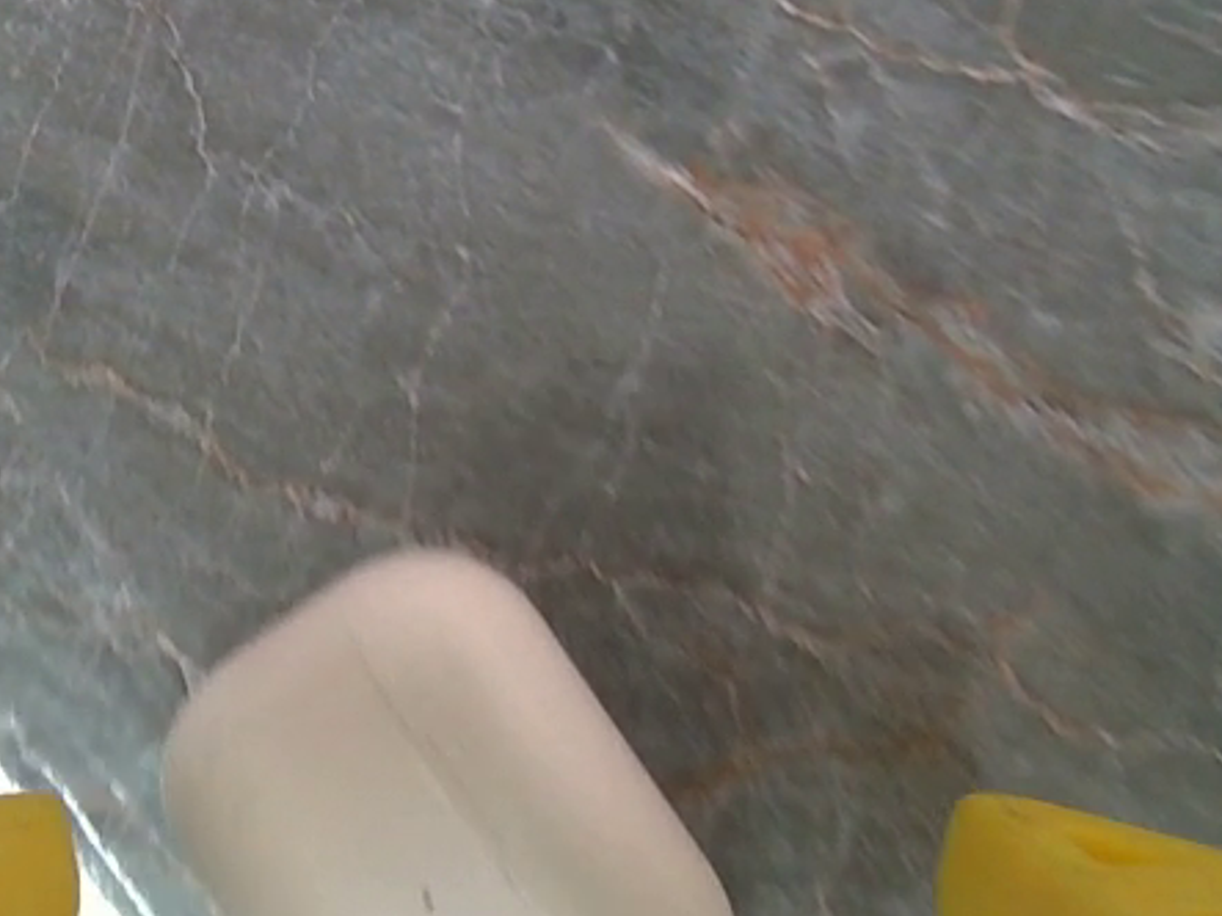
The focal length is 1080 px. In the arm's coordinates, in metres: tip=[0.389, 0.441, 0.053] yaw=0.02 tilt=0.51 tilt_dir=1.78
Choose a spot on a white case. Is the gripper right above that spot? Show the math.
White case: at (451, 834)
Going straight down, the gripper lands at: (516, 809)
Offset right in the image ≈ -0.006 m
Offset up in the image ≈ -0.003 m
Image right, in the arm's axes = (cos(yaw), sin(yaw)) = (cos(0.02), sin(0.02)) = (1.000, 0.020)
Image up, in the arm's axes = (-sin(yaw), cos(yaw)) = (-0.020, 1.000)
Move = offset right × image right + offset up × image up = -0.006 × (1.000, 0.020) + (-0.003) × (-0.020, 1.000) = (-0.006, -0.003) m
New position = tip + move = (0.389, 0.441) + (-0.006, -0.003) = (0.383, 0.438) m
Length of the move = √((-0.006)² + (-0.003)²) = 0.007 m
Lined up (within 0.02 m)? 0.007 < 0.02, so yes
